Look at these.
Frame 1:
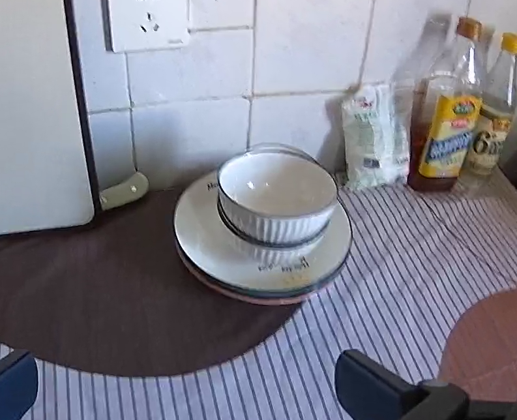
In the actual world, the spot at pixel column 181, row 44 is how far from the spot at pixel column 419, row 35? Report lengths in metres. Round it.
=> Approximately 0.32 meters
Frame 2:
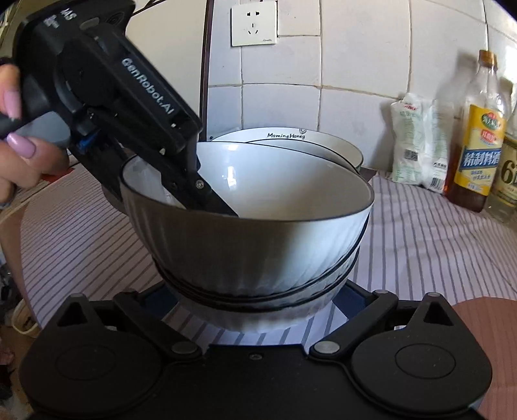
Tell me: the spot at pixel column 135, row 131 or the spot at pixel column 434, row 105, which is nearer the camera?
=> The spot at pixel column 135, row 131
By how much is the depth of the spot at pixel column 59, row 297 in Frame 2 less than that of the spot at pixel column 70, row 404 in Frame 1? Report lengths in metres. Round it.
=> 0.27 meters
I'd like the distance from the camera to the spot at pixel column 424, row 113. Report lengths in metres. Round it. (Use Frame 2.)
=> Approximately 0.28 meters
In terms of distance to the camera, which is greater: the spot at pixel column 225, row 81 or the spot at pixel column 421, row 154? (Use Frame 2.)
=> The spot at pixel column 225, row 81
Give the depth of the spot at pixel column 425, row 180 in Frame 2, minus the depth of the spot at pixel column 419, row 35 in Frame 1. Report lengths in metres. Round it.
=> -0.30 meters
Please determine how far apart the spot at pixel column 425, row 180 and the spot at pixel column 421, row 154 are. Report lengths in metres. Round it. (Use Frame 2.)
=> Approximately 0.04 meters
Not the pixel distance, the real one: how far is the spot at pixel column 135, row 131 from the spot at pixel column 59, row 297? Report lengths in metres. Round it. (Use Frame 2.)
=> Approximately 0.16 meters
